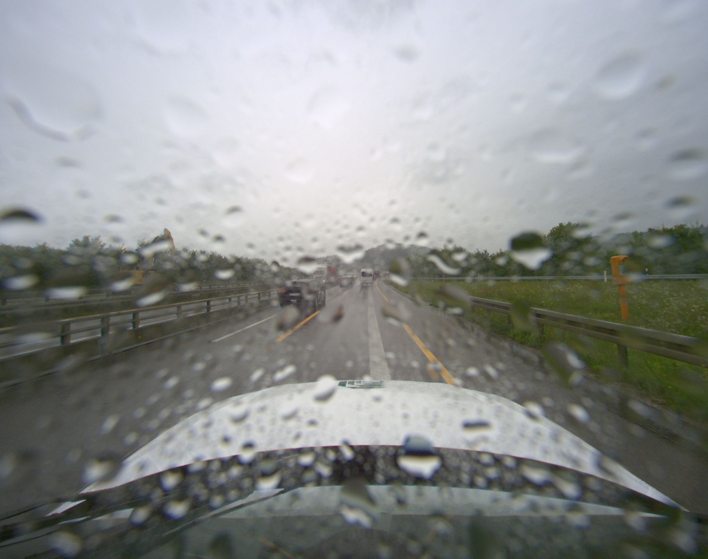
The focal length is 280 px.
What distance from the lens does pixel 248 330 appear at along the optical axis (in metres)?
8.48

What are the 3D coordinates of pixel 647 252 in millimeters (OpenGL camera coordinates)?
(27490, 2484, -26156)

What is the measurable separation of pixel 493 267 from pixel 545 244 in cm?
1212

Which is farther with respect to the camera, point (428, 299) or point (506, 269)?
point (506, 269)

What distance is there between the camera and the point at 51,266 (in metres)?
35.0

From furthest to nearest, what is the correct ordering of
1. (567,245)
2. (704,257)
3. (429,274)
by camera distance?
1. (429,274)
2. (567,245)
3. (704,257)

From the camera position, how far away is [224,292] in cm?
2662

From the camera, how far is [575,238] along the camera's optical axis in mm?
33679

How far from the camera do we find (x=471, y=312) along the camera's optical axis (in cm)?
996

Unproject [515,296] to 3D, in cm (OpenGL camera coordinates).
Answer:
(887, -92, -1548)

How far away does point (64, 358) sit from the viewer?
5.15 metres

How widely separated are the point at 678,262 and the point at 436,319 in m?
29.2

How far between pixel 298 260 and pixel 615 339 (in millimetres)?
11033

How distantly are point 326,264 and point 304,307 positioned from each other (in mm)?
48225

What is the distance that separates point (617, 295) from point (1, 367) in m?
17.0

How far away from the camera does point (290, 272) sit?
42.4 feet

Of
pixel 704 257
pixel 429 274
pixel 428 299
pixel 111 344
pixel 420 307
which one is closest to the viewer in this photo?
pixel 111 344

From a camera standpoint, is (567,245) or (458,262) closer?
(567,245)

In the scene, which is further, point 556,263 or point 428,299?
point 556,263

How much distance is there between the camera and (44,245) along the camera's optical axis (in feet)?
119

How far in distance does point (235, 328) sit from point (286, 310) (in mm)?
4299

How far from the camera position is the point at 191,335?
7.78m

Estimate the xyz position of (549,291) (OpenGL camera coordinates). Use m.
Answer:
(10.66, -0.65, -15.36)
